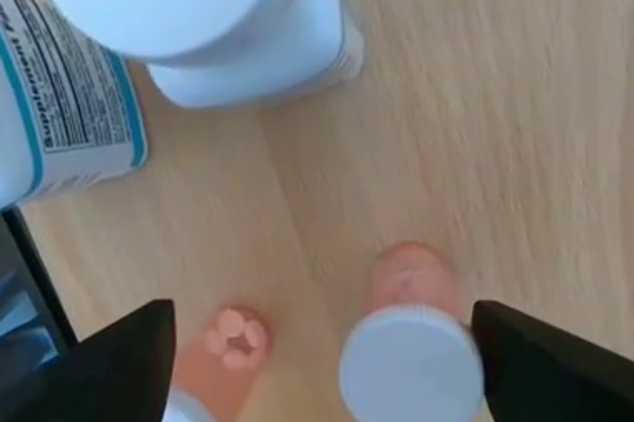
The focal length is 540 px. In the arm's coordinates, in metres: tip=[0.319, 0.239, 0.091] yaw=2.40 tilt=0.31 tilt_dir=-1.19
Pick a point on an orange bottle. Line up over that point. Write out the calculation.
Orange bottle: pixel (411, 369)
Where the gripper would land: (367, 248)
Offset right in the image: about 0.016 m
Offset up in the image: about -0.006 m
Image right, in the arm's axes = (cos(yaw), sin(yaw)) = (cos(2.40), sin(2.40)) = (-0.737, 0.675)
Image up, in the arm's axes = (-sin(yaw), cos(yaw)) = (-0.675, -0.737)
Move = offset right * image right + offset up * image up = 0.016 * (-0.737, 0.675) + (-0.006) * (-0.675, -0.737) = (-0.008, 0.015) m
New position = tip + move = (0.319, 0.239) + (-0.008, 0.015) = (0.311, 0.254) m
Distance to move = sqrt((-0.008)^2 + 0.015^2) = 0.017 m
Already lined up (within 0.02 m)? 0.017 < 0.02, so yes
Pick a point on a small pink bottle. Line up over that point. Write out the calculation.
Small pink bottle: pixel (222, 359)
Where the gripper would land: (367, 248)
Offset right in the image: about -0.041 m
Offset up in the image: about -0.034 m
Image right, in the arm's axes = (cos(yaw), sin(yaw)) = (cos(2.40), sin(2.40)) = (-0.737, 0.675)
Image up, in the arm's axes = (-sin(yaw), cos(yaw)) = (-0.675, -0.737)
Move = offset right * image right + offset up * image up = -0.041 * (-0.737, 0.675) + (-0.034) * (-0.675, -0.737) = (0.053, -0.003) m
New position = tip + move = (0.319, 0.239) + (0.053, -0.003) = (0.372, 0.236) m
Distance to move = sqrt(0.053^2 + (-0.003)^2) = 0.053 m
Already lined up (within 0.02 m)? 0.053 >= 0.02, so no
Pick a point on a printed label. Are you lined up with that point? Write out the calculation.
Printed label: pixel (70, 80)
Where the gripper would land: (367, 248)
Offset right in the image: about -0.070 m
Offset up in the image: about 0.047 m
Image right, in the arm's axes = (cos(yaw), sin(yaw)) = (cos(2.40), sin(2.40)) = (-0.737, 0.675)
Image up, in the arm's axes = (-sin(yaw), cos(yaw)) = (-0.675, -0.737)
Move = offset right * image right + offset up * image up = -0.070 * (-0.737, 0.675) + 0.047 * (-0.675, -0.737) = (0.020, -0.082) m
New position = tip + move = (0.319, 0.239) + (0.020, -0.082) = (0.339, 0.157) m
Distance to move = sqrt(0.020^2 + (-0.082)^2) = 0.084 m
Lined up (within 0.02 m)? 0.084 >= 0.02, so no
